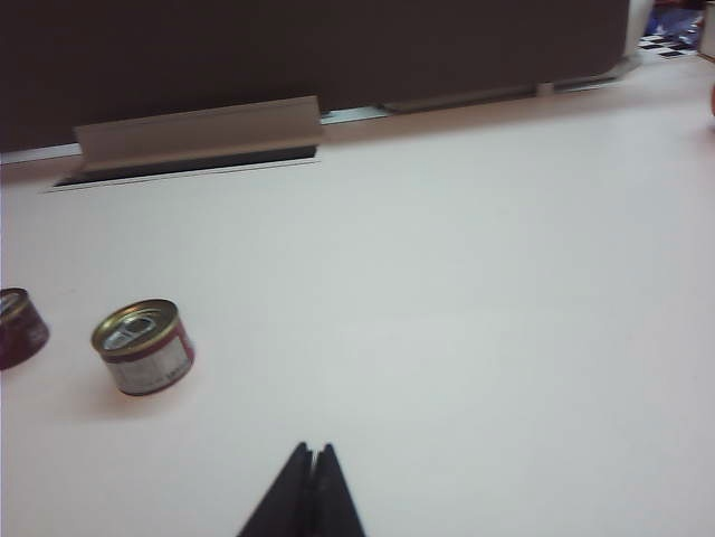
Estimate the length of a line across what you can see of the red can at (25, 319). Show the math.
Actual span ~ 5.2 cm
Edge pixels: (25, 290), (25, 360)
Apparent span = 360 - 290 = 70 px
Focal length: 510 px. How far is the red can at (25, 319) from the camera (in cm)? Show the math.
Distance from the camera = focal length * actual span / apparent span = 510 * 5.2 / 70 = 37.9 cm
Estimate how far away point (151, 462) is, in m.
0.279
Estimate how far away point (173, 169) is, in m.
0.697
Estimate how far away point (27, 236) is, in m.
0.576
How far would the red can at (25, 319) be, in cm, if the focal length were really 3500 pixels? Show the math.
Distance from the camera = focal length * actual span / apparent span = 3500 * 5.2 / 70 = 260.0 cm
